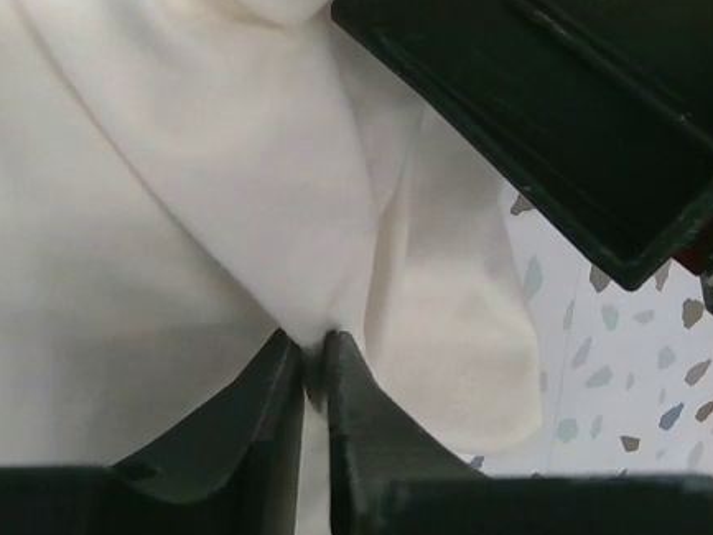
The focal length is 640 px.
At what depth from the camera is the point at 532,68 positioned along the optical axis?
111 mm

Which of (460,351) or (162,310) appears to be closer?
(162,310)

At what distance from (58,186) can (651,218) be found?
0.363 ft

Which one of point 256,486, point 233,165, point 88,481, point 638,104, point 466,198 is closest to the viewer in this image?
point 88,481

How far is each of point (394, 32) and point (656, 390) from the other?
25.4 cm

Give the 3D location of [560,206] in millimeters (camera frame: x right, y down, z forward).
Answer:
(34, -10, 107)

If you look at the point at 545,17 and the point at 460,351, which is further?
the point at 460,351

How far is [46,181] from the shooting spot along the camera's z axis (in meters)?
0.126

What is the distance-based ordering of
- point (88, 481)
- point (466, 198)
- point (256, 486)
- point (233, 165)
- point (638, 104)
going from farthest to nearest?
1. point (466, 198)
2. point (233, 165)
3. point (638, 104)
4. point (256, 486)
5. point (88, 481)

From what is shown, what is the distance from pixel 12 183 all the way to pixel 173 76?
3.8 cm

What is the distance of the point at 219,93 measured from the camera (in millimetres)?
130

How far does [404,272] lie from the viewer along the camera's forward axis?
170mm

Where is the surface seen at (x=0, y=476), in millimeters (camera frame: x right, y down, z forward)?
(-19, 11, 34)

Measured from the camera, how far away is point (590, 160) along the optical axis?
4.29 inches

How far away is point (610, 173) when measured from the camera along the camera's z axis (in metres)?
0.108

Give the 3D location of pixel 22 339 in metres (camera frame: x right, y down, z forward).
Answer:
(-0.072, 0.016, 0.138)

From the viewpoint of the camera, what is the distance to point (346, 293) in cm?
15.0

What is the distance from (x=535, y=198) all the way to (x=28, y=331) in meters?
0.109

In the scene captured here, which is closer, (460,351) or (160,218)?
(160,218)

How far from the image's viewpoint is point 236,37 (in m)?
0.129

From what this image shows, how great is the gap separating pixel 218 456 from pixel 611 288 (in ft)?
0.750

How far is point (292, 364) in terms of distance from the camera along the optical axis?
12.6 cm

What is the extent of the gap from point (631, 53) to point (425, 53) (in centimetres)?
3.6
